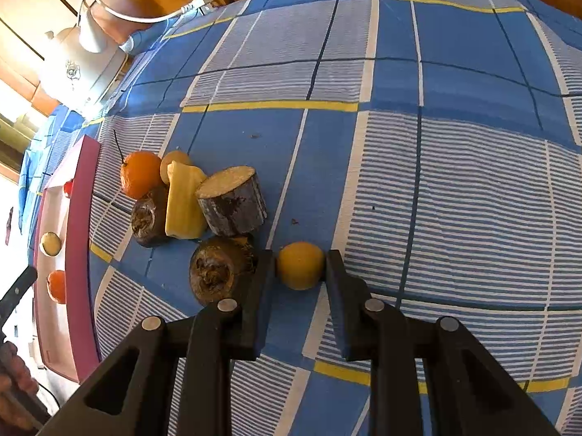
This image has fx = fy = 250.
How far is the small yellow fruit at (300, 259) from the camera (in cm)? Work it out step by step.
Actual size: about 2.3 cm
Edge pixels: (300, 241), (300, 289)
Size in the image = 289 - 241 = 48 px
Depth = focal length * actual size / size in the image = 250 * 2.3 / 48 = 12.0 cm
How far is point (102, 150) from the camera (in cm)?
24.3
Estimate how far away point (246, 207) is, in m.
0.126
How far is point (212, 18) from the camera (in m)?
0.284
